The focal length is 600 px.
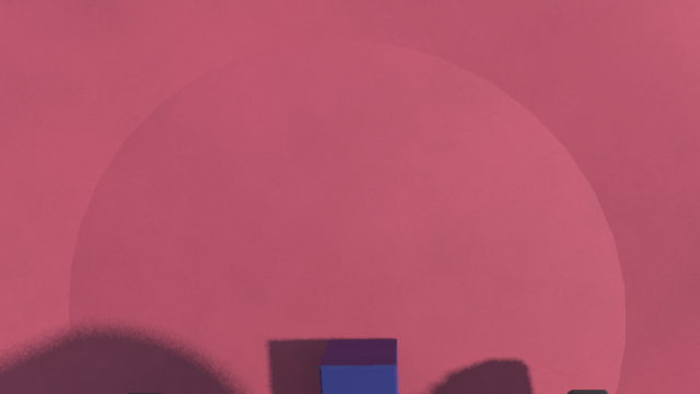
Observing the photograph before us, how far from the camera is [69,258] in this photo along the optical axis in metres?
0.17

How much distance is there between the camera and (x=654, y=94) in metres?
0.14

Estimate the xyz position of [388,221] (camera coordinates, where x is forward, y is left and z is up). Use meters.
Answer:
(0.160, -0.010, -0.007)

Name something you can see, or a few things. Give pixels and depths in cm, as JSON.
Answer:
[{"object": "block", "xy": [360, 367], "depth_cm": 14.6}, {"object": "plate", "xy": [349, 194], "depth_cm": 16.0}]

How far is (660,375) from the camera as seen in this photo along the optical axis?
15.6 centimetres

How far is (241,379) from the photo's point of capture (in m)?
0.17

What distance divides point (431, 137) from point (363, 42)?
3.0cm

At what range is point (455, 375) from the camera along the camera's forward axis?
16.4cm

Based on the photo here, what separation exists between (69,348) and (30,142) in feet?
0.20

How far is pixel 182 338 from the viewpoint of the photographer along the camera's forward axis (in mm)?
169

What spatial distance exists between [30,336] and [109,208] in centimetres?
4.4

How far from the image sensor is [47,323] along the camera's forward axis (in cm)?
17.1

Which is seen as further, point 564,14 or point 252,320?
point 252,320

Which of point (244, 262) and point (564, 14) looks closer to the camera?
point (564, 14)

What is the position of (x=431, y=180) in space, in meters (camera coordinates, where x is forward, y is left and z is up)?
(0.158, -0.022, 0.004)

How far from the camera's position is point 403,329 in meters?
0.16

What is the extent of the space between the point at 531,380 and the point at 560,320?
0.02 m
